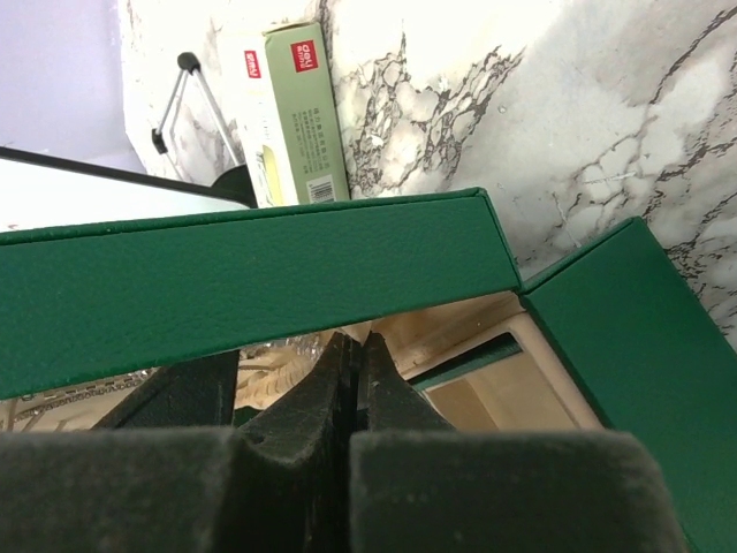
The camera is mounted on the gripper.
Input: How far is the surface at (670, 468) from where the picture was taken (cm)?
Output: Approximately 12.3 centimetres
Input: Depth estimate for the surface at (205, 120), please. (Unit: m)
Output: Approximately 0.413 metres
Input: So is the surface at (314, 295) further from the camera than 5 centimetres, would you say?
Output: Yes
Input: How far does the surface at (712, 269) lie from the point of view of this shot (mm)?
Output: Approximately 141 millimetres
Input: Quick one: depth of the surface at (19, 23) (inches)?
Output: Approximately 18.5 inches
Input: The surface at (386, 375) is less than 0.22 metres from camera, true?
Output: Yes
